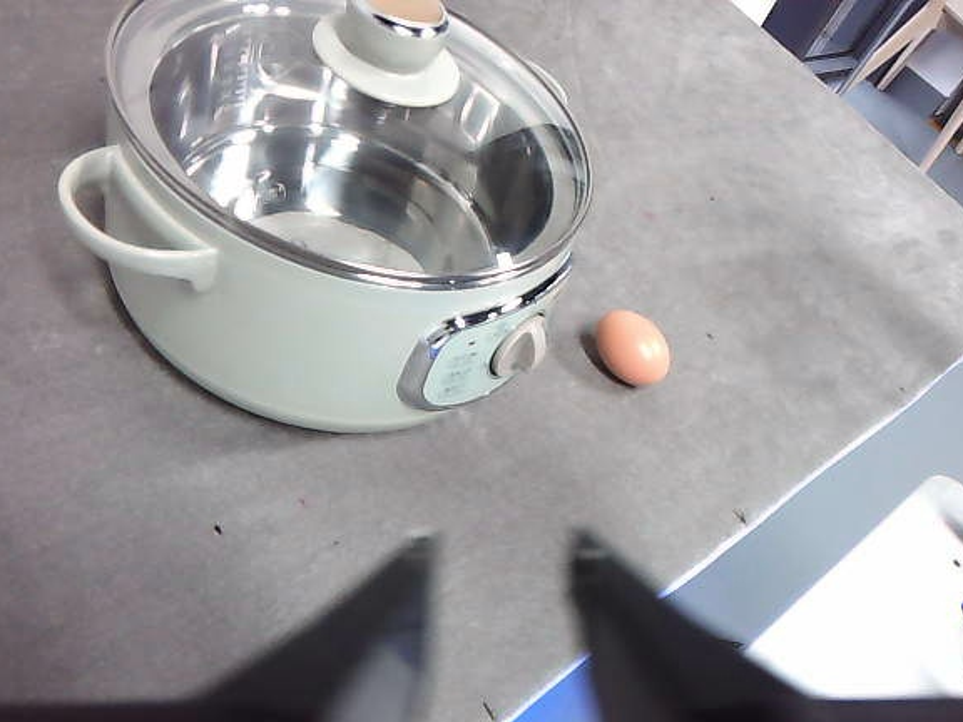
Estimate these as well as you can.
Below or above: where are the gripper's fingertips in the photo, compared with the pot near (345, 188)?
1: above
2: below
2: below
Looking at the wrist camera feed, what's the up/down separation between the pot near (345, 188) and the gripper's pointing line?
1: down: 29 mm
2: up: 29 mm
2: up: 29 mm
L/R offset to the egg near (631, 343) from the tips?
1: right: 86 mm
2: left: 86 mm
1: right: 86 mm
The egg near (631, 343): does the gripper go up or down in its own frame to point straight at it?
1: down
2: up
1: down
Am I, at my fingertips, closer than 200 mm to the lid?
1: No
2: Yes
1: No
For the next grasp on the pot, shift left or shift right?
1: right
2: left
2: left
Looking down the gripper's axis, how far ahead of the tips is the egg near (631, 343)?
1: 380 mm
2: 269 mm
1: 380 mm
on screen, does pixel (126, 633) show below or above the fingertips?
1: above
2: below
2: below
